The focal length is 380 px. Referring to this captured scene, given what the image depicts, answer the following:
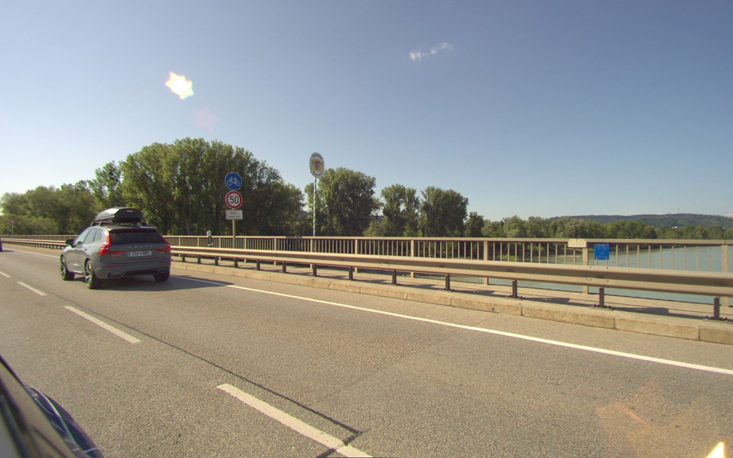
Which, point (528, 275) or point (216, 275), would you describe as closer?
point (528, 275)

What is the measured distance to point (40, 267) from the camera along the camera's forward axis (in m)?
15.9

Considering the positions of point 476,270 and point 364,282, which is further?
point 364,282

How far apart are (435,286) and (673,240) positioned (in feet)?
13.5

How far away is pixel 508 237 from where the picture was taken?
7890mm

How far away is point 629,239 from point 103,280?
11.4 meters

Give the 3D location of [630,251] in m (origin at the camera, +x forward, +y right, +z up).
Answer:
(6.57, 4.65, -0.39)

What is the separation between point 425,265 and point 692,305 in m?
4.22

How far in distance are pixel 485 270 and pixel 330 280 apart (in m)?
3.95

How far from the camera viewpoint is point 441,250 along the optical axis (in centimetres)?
900

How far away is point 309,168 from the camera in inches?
467

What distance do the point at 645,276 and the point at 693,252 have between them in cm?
167

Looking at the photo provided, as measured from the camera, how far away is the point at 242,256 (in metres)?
11.9

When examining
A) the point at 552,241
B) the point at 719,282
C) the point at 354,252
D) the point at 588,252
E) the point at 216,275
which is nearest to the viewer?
the point at 719,282

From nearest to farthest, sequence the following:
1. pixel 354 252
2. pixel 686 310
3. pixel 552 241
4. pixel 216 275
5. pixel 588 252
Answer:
pixel 686 310 < pixel 588 252 < pixel 552 241 < pixel 354 252 < pixel 216 275

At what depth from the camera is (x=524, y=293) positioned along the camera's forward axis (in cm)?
710

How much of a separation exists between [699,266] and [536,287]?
2.46 metres

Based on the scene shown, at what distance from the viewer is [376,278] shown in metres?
9.38

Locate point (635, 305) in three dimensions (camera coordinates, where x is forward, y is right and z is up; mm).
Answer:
(5828, 4194, -1164)

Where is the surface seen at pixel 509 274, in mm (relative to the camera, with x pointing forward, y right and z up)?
(6466, 2530, -767)

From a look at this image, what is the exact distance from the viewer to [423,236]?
9250mm

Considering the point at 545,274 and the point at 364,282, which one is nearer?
the point at 545,274

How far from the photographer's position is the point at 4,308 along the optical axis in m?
7.33
